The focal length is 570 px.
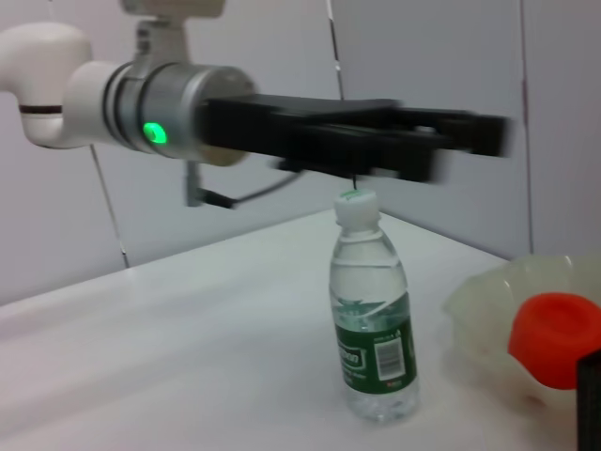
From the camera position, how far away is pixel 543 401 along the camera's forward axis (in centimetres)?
42.6

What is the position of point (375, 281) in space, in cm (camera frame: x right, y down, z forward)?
(4.9, 4.0, 41.1)

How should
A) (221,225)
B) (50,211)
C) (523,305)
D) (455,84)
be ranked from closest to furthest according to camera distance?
1. (523,305)
2. (455,84)
3. (50,211)
4. (221,225)

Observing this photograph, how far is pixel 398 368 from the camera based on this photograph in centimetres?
42.9

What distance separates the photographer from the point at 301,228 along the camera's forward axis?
92.7 cm

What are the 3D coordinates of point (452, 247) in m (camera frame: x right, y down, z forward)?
(0.193, 0.028, 0.757)

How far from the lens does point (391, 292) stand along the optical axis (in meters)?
0.415

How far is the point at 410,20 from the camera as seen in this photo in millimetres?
731

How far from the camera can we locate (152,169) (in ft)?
2.834

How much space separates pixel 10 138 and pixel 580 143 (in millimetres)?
700

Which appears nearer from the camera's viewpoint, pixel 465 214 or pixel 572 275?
pixel 572 275

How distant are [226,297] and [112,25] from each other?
0.403 m

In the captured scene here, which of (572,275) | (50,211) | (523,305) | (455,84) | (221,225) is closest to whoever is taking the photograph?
(523,305)

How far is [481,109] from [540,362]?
337 millimetres

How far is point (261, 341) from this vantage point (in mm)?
598

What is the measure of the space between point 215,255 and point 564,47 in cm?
54.7

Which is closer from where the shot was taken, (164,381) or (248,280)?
(164,381)

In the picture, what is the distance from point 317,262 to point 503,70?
334 mm

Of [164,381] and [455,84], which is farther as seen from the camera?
[455,84]

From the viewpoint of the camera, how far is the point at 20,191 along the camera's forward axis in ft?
2.619

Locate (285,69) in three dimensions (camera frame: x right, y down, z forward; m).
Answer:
(-0.033, -0.248, 0.902)

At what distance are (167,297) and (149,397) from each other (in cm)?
22.5

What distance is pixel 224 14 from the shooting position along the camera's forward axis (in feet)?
2.755
